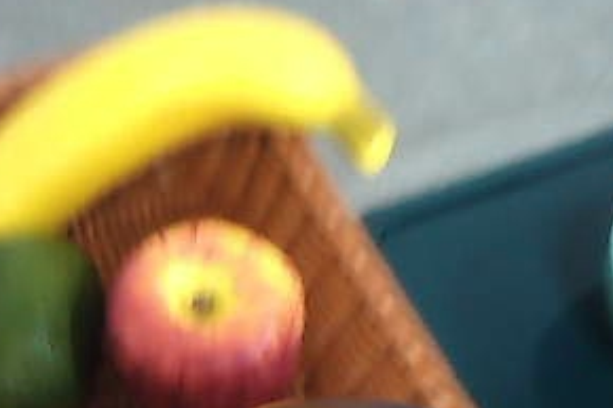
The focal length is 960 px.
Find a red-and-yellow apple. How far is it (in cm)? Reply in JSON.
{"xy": [203, 301], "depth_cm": 31.7}
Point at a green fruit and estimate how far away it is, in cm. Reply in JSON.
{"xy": [15, 332], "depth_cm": 31.8}
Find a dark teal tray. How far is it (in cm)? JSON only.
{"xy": [495, 254], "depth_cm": 43.1}
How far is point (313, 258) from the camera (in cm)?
36.2
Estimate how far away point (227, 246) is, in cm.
32.5
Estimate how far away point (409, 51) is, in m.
0.49
